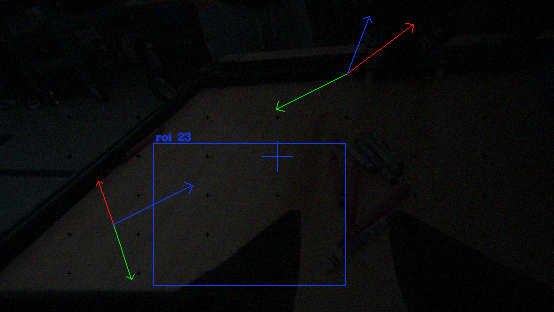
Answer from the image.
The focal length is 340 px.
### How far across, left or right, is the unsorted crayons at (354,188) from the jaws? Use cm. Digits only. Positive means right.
2.3

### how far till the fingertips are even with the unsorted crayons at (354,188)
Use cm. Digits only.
19.8

